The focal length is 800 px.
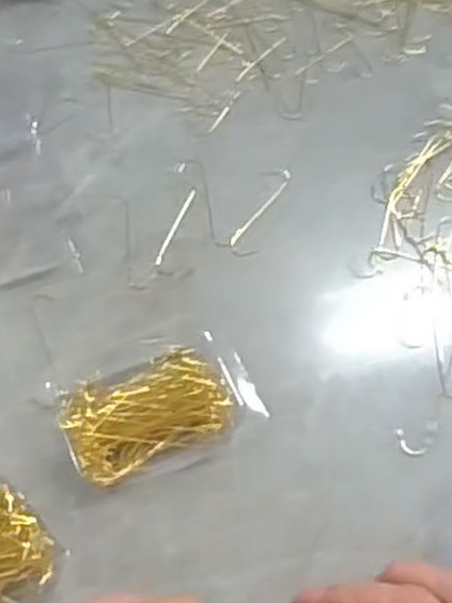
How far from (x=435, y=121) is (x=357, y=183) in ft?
0.229

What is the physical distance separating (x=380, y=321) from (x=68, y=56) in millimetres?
264

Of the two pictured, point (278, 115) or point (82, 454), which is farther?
point (278, 115)

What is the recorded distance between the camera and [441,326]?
0.405m

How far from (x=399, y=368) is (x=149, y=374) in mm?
121

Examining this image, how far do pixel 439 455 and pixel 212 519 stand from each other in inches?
4.24

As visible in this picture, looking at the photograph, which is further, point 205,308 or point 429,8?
point 429,8

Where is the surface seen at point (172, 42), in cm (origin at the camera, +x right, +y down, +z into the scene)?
(-3.5, -17.1, 51.6)

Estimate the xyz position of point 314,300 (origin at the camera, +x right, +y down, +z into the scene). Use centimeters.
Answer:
(4.5, -0.1, 41.0)

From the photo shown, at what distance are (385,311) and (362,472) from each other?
8.7 cm

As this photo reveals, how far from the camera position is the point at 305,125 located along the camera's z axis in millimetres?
477

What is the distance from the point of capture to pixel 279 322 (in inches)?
15.76

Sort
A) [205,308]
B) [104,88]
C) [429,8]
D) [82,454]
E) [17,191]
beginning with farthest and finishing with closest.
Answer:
[429,8] > [104,88] > [17,191] > [205,308] > [82,454]

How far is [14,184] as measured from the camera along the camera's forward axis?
44.9 cm

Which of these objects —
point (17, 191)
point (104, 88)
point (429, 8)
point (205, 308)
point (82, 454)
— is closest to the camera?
point (82, 454)

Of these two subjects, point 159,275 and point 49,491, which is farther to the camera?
point 159,275

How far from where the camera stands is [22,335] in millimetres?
397

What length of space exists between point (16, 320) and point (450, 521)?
22.4cm

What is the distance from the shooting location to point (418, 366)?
15.51 inches

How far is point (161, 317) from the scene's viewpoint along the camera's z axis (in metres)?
0.399

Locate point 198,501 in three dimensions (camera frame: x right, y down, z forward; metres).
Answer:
(-0.012, 0.086, 0.352)

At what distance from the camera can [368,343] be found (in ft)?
1.311

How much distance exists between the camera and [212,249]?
42.3 centimetres
